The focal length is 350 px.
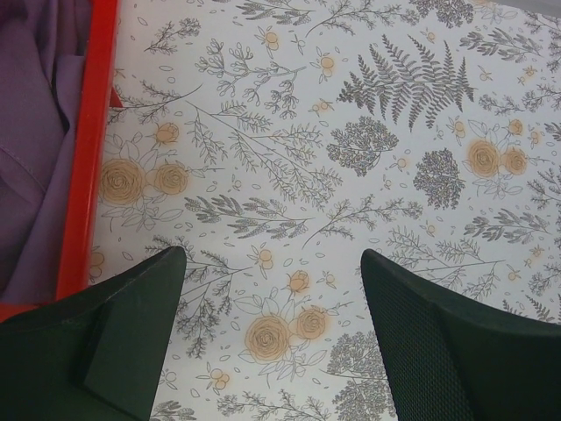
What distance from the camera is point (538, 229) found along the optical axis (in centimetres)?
36.9

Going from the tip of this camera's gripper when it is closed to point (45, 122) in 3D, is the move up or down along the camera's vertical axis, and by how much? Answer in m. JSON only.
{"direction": "up", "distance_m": 0.073}

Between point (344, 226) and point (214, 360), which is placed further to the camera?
point (344, 226)

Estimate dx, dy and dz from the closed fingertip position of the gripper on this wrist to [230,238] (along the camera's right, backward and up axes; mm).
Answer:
(-36, -149, -3)

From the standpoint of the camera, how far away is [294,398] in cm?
29.9

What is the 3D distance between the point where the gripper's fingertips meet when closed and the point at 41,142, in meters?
0.161

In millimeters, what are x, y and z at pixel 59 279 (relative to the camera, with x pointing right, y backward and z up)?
(-125, -199, -38)

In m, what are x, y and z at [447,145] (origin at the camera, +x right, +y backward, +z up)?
(0.180, -0.353, 0.071)

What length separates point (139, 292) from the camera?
0.334 ft

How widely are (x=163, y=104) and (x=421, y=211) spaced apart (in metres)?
0.262

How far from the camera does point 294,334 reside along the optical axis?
0.996ft

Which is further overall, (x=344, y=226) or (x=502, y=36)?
(x=502, y=36)

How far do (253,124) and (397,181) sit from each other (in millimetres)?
150

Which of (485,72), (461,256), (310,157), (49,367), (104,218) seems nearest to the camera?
(49,367)

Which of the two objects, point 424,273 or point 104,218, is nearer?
point 104,218

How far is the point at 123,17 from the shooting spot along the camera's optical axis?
0.962 ft

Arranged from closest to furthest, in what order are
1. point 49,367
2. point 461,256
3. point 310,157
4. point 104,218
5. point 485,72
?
point 49,367 < point 104,218 < point 310,157 < point 461,256 < point 485,72

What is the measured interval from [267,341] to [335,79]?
25.1cm

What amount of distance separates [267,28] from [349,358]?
1.033 feet

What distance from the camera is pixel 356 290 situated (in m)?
0.319

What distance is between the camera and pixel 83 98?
20.9 cm

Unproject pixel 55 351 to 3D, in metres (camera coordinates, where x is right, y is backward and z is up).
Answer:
(-0.041, -0.064, -0.026)

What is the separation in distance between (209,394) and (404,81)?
0.346 meters

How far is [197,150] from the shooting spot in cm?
29.8

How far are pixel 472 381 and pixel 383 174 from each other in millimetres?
286

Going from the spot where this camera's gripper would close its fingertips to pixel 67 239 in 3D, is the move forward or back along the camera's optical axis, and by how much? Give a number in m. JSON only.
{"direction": "forward", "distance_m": 0.052}

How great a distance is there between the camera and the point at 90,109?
8.25 inches
